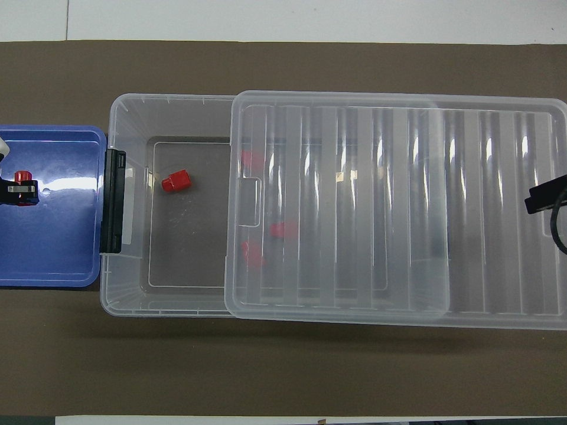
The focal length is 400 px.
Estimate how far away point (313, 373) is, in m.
0.817
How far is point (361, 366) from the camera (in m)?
0.820
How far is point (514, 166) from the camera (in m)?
0.681
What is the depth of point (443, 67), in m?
0.888
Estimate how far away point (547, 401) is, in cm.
81.4
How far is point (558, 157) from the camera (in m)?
0.679
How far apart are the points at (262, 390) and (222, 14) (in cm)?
81.6
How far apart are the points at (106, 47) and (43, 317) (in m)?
0.592
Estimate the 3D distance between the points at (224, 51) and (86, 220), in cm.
47.4
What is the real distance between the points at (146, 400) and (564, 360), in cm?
84.8
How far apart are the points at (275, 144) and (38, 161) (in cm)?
50.8
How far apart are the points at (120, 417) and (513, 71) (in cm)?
111.0
